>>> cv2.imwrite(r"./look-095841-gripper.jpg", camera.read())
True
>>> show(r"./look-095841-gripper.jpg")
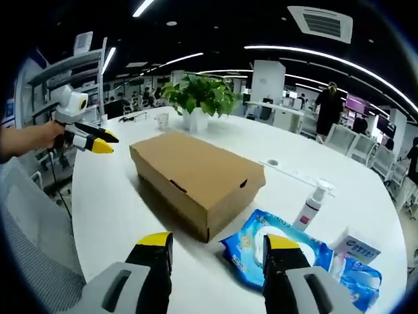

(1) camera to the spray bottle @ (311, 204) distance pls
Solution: ~0.169 meters.
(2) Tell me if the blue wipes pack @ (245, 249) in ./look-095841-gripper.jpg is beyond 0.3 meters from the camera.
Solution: No.
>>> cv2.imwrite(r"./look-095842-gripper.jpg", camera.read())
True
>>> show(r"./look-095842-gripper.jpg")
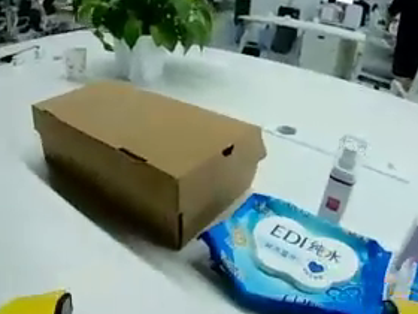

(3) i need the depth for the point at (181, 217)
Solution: ~0.301 meters.
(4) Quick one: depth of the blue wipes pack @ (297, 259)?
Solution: ~0.273 meters.
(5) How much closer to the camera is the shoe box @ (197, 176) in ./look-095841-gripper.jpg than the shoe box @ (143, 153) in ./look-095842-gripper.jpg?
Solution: 0.091 meters.
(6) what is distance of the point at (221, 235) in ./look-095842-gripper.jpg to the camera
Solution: ~0.288 meters.
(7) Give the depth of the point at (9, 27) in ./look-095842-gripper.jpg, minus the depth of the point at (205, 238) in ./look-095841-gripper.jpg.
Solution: 4.438 meters.
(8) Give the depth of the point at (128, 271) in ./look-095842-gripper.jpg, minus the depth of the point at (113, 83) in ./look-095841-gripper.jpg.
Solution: -4.534 meters.
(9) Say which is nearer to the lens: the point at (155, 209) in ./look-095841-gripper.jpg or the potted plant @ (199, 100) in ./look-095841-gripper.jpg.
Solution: The point at (155, 209) in ./look-095841-gripper.jpg.
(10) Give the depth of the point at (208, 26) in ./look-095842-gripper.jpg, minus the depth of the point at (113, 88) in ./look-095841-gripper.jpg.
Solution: -4.046 meters.
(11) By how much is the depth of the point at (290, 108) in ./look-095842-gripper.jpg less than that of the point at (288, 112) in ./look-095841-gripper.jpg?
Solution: 1.870 meters.
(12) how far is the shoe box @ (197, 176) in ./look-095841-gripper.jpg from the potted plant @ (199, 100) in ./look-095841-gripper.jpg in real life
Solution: ~0.502 meters.
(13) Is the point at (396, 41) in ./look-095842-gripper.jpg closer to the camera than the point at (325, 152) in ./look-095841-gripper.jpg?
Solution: No.
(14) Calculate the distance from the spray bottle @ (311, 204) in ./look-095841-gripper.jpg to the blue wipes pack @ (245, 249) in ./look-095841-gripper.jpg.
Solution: ~0.123 meters.
